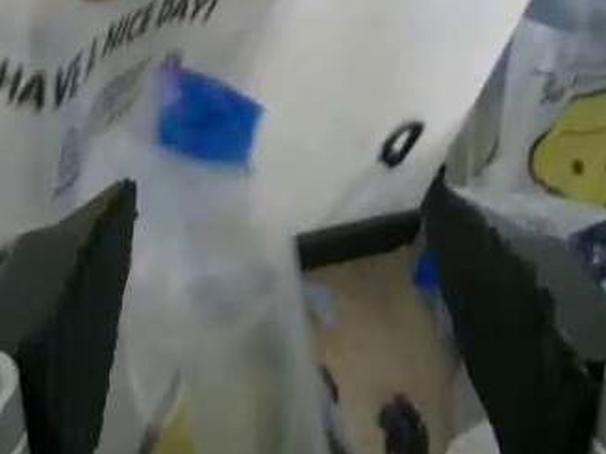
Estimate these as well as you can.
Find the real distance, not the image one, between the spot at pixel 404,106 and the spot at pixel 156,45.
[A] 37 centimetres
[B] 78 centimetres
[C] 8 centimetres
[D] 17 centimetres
A
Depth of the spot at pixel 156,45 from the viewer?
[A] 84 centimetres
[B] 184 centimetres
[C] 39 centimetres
C
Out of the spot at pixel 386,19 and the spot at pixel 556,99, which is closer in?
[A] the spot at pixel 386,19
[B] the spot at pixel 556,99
A
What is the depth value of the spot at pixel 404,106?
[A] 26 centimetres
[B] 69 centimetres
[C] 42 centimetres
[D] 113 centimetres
B
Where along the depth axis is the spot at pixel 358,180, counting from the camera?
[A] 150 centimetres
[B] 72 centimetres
B
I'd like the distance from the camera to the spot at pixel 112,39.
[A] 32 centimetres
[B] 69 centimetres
A
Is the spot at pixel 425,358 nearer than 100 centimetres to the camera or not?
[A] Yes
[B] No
A
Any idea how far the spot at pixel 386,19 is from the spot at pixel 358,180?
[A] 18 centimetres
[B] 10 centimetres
A
